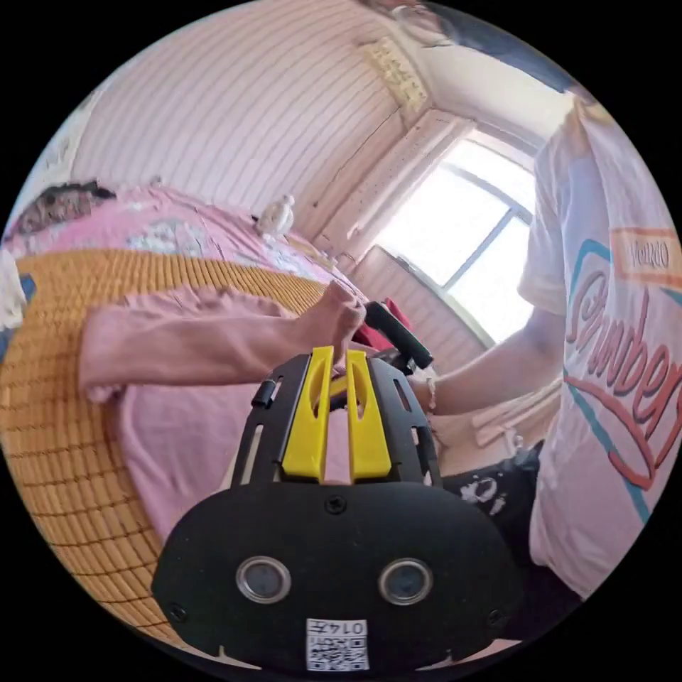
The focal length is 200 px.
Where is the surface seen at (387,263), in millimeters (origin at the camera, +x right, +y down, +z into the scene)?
(486, -930, 2052)

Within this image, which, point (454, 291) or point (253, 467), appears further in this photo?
point (454, 291)

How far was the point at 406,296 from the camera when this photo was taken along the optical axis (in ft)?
6.514

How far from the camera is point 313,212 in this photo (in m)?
2.038

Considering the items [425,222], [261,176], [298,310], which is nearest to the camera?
[298,310]

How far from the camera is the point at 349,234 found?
2.141 m

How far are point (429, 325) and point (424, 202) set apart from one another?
1.459m

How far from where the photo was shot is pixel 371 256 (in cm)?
212.2

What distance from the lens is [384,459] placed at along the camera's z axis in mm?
64

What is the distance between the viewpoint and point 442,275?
1858 millimetres

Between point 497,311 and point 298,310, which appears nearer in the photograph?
point 298,310

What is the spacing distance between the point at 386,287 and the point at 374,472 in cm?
218.6

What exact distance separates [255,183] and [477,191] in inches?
93.16

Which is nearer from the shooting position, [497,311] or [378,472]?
[378,472]

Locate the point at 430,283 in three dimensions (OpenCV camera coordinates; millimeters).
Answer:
(898, -663, 1872)

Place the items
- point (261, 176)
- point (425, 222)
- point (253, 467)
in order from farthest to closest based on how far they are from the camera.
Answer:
point (425, 222) → point (261, 176) → point (253, 467)

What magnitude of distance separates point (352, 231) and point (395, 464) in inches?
98.53

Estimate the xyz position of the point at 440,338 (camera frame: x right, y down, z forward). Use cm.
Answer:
(95.5, -9.7, 182.0)

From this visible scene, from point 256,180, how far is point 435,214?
6.195 ft

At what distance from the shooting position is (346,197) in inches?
82.31

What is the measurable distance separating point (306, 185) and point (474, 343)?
2373mm

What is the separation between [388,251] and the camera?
6.678 feet

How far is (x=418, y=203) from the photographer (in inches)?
73.29
